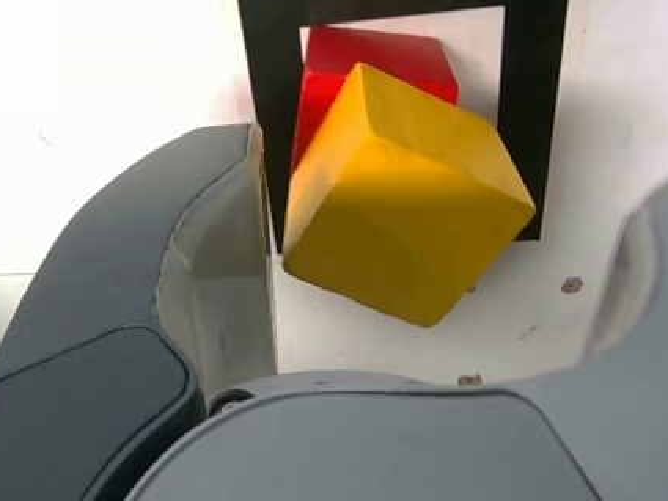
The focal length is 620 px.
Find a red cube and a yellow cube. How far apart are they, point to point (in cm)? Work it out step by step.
Red cube: at (414, 60), depth ≈ 17.1 cm
Yellow cube: at (407, 198), depth ≈ 12.7 cm
Gap in the image plane ≈ 4.0 cm
Depth gap = 17.1 - 12.7 = 4.4 cm
Straight-line distance = sqrt(gap in the image plane^2 + depth gap^2) = sqrt(4.0^2 + 4.4^2) = 5.9 cm
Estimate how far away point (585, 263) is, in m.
0.227
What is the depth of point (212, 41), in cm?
19.7
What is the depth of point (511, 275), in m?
0.233
